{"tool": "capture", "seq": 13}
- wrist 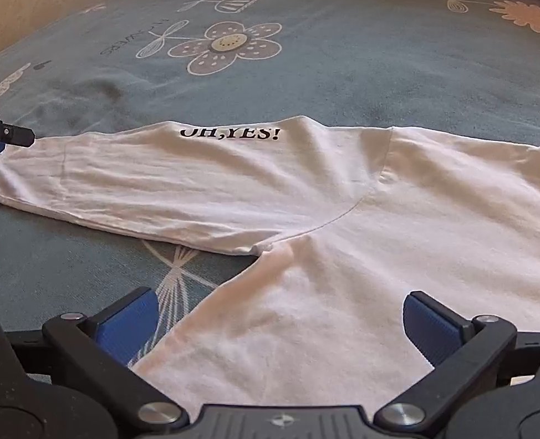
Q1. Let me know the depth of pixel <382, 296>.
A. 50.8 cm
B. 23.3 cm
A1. B

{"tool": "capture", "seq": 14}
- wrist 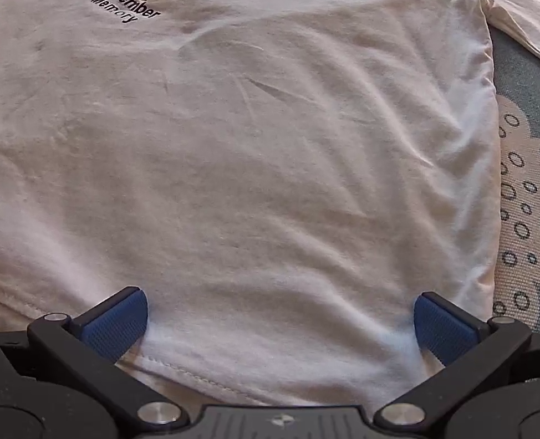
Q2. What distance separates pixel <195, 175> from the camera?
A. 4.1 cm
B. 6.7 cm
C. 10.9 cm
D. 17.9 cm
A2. D

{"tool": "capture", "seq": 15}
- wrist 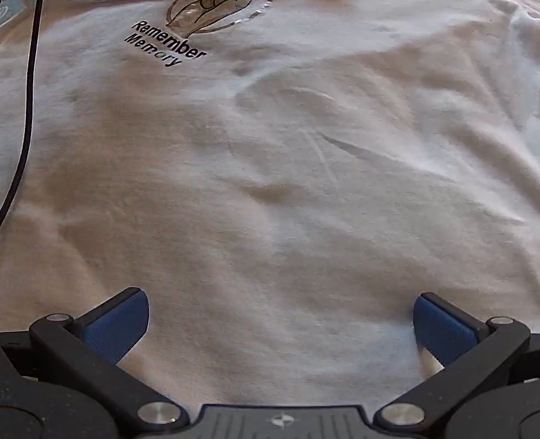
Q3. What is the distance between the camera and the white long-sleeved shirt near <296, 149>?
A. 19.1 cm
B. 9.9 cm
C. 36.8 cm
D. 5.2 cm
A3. A

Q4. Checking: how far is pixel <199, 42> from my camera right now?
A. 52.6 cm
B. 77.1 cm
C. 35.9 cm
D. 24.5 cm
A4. D

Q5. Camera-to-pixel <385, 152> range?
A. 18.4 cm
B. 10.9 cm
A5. A

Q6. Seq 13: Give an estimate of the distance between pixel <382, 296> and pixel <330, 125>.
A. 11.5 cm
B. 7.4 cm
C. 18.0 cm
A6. C

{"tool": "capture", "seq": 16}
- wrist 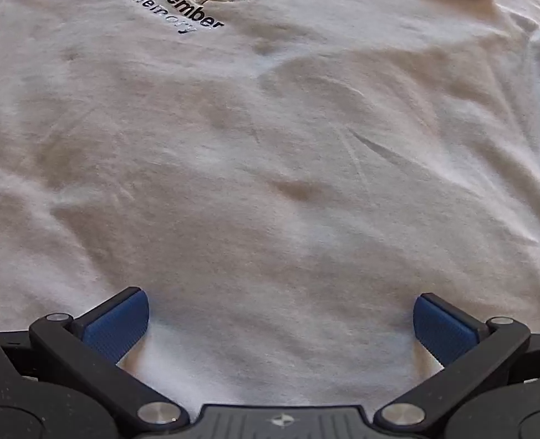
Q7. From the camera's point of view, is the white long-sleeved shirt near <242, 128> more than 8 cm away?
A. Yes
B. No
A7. A

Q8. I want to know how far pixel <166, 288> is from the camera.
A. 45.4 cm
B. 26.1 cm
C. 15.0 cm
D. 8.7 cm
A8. C

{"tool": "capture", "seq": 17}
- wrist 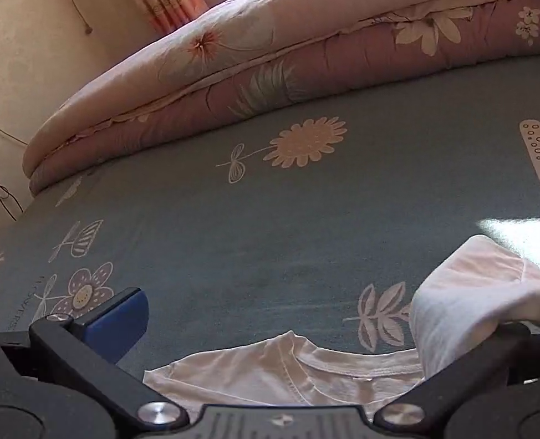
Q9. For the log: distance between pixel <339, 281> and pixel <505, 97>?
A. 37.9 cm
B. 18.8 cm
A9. A

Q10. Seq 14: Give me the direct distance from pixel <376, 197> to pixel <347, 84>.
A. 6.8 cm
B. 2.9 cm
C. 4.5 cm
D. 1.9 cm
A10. A

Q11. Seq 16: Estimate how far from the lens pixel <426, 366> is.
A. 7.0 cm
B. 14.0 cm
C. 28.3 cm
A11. B

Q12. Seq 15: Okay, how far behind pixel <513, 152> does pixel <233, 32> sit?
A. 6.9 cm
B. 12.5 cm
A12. A

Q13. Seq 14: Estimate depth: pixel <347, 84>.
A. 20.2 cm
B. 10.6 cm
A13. A

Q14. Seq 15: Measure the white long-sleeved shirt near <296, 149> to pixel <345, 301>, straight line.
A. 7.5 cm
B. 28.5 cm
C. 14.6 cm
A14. A

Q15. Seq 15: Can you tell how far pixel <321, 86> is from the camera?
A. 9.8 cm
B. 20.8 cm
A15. B

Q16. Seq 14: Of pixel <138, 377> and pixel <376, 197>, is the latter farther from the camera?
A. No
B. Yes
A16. B

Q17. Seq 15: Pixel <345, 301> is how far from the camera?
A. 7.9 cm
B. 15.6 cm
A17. B

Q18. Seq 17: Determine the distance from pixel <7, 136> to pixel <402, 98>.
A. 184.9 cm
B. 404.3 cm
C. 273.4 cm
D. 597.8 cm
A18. A

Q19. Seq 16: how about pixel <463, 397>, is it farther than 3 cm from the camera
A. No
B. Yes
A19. B

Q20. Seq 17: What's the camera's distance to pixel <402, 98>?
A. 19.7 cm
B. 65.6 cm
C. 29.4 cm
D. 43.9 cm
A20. B

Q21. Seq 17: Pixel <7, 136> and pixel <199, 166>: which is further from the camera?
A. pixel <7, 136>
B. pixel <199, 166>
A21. A

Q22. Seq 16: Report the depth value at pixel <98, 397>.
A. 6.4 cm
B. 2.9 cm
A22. A

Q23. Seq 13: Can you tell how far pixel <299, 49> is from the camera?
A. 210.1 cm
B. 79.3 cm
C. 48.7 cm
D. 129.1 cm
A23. C

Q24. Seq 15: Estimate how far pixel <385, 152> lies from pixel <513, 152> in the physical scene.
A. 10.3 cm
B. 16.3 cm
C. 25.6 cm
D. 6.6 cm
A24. D

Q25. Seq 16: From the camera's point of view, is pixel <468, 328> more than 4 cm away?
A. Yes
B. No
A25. A

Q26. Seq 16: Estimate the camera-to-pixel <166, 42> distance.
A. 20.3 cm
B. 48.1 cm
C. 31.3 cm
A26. A

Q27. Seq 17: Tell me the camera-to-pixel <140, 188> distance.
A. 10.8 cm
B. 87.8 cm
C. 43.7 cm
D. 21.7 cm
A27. B

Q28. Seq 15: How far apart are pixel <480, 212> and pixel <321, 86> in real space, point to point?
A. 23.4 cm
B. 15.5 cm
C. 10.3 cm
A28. C

